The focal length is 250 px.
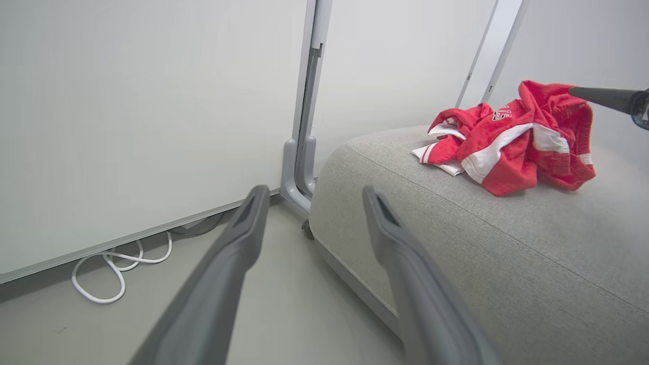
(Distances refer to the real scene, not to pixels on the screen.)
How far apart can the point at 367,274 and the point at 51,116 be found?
57.6cm

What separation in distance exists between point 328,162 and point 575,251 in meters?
0.387

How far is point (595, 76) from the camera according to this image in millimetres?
910

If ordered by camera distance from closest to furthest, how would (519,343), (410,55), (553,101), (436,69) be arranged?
1. (519,343)
2. (553,101)
3. (410,55)
4. (436,69)

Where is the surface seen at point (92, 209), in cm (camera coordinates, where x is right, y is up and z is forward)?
(-44.4, -6.5, 45.0)

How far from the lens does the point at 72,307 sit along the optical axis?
43.8 centimetres

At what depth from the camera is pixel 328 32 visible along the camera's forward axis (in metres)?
0.633

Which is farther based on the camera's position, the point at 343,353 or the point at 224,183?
the point at 224,183

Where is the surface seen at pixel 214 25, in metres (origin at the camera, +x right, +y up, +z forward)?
(-0.210, 0.285, 0.456)

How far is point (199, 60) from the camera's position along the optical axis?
1.529ft

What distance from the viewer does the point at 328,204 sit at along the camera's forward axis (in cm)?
49.9

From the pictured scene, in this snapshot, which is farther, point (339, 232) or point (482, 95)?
point (482, 95)

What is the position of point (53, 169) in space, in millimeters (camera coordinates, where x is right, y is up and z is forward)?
(-451, 11, 385)

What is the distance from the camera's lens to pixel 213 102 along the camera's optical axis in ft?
1.707

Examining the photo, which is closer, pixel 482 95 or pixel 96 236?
pixel 96 236

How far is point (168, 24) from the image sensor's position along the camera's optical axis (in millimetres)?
408

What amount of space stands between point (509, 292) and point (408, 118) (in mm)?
941

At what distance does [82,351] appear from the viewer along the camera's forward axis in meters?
0.382

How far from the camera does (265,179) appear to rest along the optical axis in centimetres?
72.0

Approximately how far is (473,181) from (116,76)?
0.590m

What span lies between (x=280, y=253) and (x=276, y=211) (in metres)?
0.178

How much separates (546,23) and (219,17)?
52.17 inches

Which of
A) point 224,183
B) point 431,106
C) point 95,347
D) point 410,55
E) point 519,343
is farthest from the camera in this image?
point 431,106
